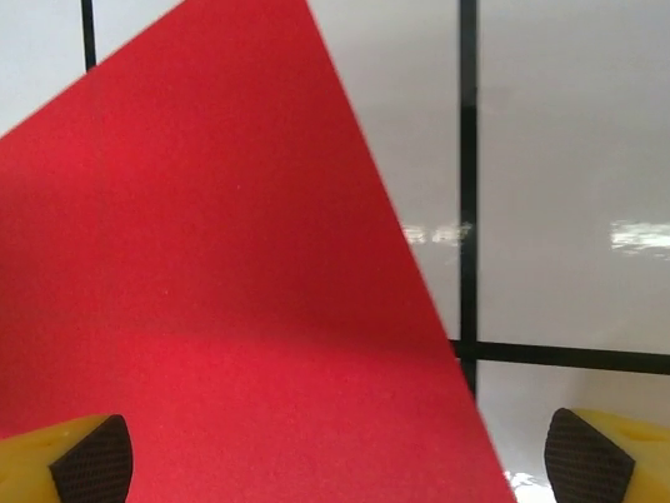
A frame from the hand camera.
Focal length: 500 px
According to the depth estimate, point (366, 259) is 11.2 centimeters from the camera.
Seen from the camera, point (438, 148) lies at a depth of 10.4 centimeters.
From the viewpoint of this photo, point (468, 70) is 10.0 centimeters away.
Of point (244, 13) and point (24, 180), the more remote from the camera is point (24, 180).
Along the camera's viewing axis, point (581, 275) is 9.7 centimeters out.
